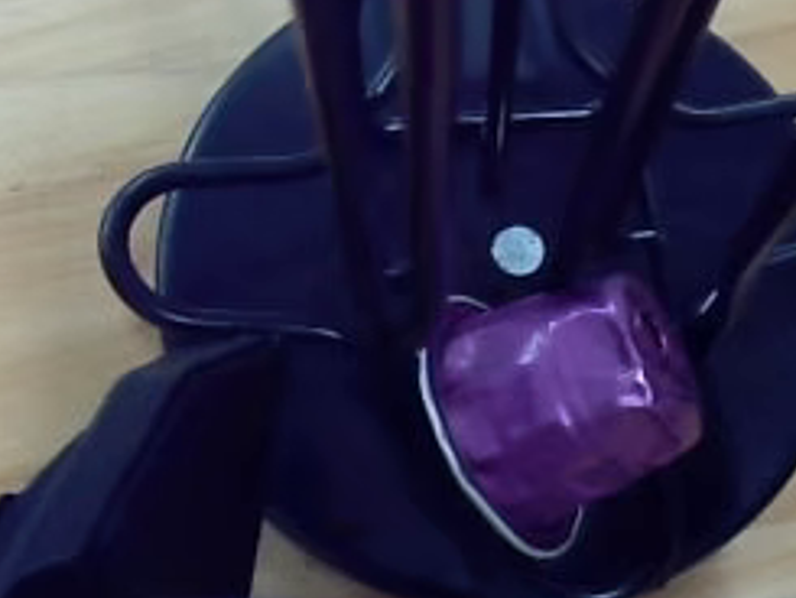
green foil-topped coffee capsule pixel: Not in frame.
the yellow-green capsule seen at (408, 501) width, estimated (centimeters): No yellow-green capsule in view.
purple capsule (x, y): (560, 394)
